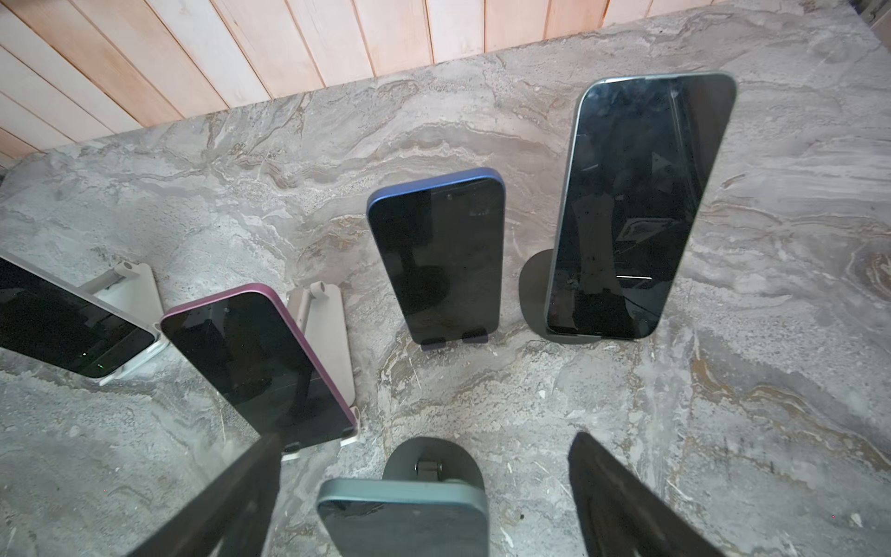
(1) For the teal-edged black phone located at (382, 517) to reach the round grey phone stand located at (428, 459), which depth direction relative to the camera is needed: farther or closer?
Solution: farther
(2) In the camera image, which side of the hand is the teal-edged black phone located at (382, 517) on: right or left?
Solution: left
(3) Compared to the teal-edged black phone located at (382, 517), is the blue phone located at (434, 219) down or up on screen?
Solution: up
